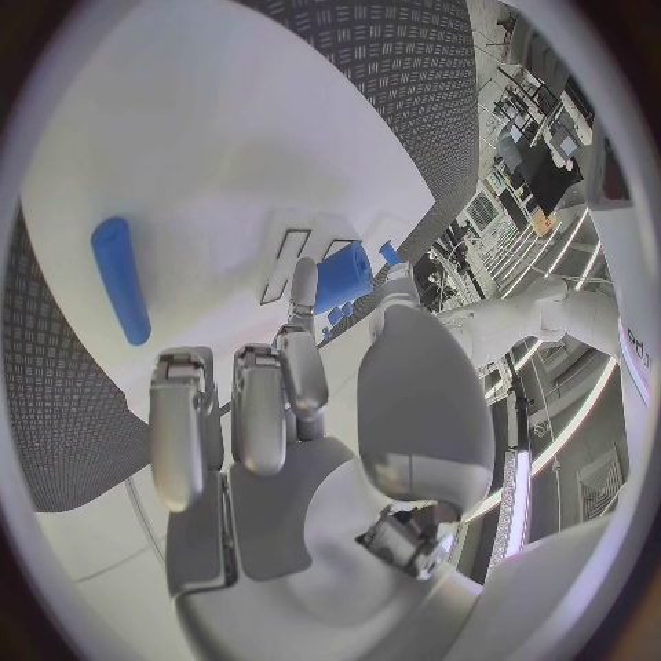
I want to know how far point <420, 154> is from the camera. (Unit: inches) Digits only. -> 5.2
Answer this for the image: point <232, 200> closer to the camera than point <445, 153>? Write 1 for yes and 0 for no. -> 1
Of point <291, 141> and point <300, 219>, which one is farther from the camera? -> point <300, 219>
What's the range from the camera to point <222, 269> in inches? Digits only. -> 3.8
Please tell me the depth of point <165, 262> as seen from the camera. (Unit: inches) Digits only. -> 2.6
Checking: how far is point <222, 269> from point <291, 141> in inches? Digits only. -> 2.6
